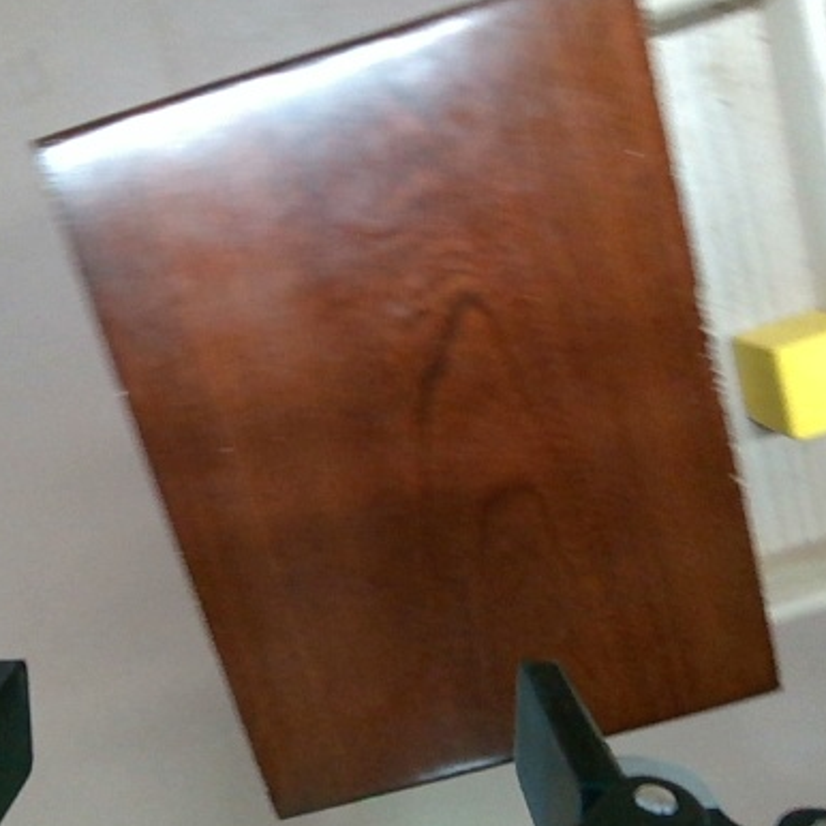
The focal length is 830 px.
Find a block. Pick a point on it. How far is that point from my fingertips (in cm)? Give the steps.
Where the fingertips would meet: at (273, 693), depth ≈ 16.4 cm
Block: at (809, 375), depth ≈ 40.3 cm
Ahead = object depth - fingertip depth = 40.3 - 16.4 = 23.9 cm
Right of the fingertips ≈ 24.7 cm
Down from the fingertips ≈ -6.4 cm
Straight-line distance = √(ahead² + right² + down²) = √(23.9² + 24.7² + (-6.4)²) = 35.0 cm
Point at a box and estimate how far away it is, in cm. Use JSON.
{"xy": [426, 371], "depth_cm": 36.2}
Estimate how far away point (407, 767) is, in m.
0.405
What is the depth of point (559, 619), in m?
0.387
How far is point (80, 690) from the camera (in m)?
0.634
